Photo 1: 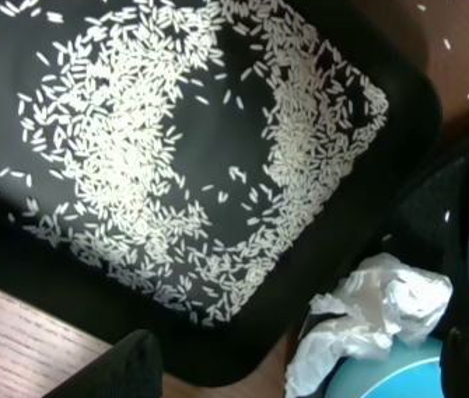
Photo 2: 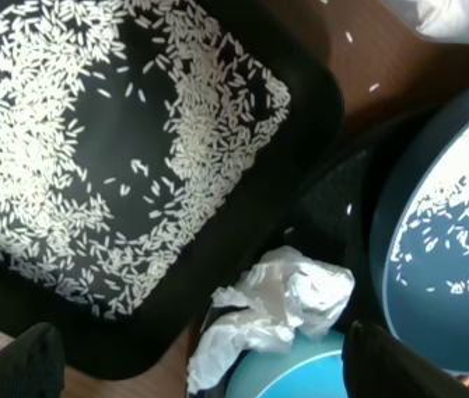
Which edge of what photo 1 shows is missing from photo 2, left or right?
left
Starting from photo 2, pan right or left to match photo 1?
left
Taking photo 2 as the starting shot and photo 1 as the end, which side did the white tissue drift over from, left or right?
left
